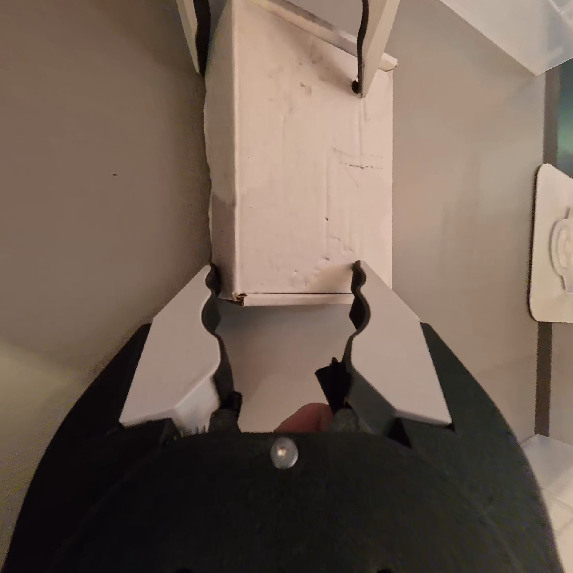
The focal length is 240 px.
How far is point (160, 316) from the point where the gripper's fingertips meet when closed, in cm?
8.3

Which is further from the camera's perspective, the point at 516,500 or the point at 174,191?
the point at 174,191

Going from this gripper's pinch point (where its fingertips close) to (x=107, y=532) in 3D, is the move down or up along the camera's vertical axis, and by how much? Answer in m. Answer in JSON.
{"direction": "down", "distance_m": 0.055}

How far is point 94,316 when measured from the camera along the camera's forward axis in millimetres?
135

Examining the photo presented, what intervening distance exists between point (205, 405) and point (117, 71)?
0.616 ft

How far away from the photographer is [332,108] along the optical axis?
14.1cm

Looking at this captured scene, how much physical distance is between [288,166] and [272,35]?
0.214ft

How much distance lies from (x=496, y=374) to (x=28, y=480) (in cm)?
44.0

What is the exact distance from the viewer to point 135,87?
5.59 inches

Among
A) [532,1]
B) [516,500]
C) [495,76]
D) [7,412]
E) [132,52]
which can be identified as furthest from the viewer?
[495,76]

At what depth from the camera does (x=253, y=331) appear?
174mm

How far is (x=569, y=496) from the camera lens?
255 millimetres

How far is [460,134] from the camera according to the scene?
26.9 centimetres

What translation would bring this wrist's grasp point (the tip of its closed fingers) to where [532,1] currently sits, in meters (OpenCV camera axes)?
(0.253, -0.279, 0.095)

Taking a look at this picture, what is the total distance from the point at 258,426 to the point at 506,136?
44.3 cm

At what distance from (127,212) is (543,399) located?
56.9 cm

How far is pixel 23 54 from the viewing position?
0.400 ft

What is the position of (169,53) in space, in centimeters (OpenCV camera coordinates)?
(-7.2, -14.5, 14.9)

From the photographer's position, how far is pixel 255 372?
0.176 meters

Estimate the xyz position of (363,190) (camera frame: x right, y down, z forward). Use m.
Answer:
(0.049, -0.060, 0.151)

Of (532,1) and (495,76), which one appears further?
(495,76)

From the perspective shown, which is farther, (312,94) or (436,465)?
(312,94)

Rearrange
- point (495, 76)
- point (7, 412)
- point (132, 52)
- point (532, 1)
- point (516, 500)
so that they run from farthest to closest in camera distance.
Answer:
point (495, 76), point (532, 1), point (132, 52), point (7, 412), point (516, 500)

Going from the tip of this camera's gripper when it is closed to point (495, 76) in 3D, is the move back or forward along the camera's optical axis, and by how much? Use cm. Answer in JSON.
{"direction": "forward", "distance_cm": 14.3}

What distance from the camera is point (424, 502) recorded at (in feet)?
0.141

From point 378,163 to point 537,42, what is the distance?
1.142 feet

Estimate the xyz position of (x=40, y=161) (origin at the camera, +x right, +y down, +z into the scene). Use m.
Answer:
(-0.128, -0.065, 0.125)
